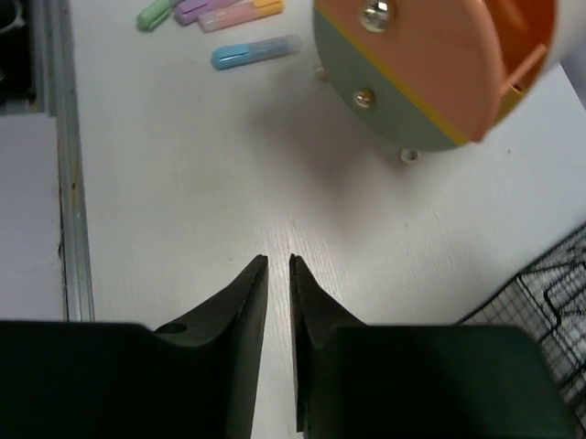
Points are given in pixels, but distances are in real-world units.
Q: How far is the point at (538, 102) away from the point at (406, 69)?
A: 15.6 in
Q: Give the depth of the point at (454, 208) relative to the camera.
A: 17.4 in
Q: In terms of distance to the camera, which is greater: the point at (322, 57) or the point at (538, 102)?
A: the point at (538, 102)
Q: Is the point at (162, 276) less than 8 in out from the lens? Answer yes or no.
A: no
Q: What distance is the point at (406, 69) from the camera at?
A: 10.2 in
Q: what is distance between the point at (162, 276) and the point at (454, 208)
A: 13.7 in
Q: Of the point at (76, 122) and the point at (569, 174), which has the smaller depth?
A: the point at (76, 122)
